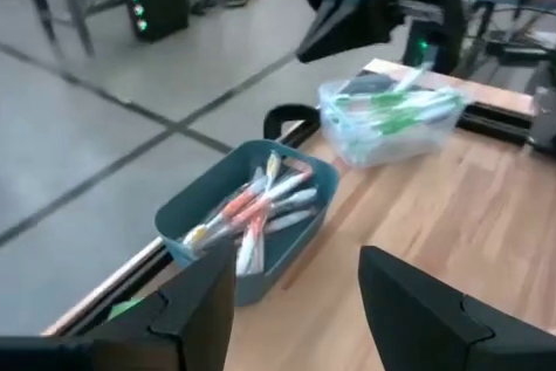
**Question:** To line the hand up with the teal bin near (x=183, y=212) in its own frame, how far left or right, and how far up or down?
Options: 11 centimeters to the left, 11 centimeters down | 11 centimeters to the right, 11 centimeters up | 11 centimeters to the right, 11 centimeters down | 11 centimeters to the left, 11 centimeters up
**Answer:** 11 centimeters to the left, 11 centimeters down

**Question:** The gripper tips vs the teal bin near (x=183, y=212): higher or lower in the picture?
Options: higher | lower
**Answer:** lower

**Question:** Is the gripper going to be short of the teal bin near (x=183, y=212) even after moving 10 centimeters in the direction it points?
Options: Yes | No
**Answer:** Yes

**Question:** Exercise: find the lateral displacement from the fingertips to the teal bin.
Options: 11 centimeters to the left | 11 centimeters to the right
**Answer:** 11 centimeters to the left

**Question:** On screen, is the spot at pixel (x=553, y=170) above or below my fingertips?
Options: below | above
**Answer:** above

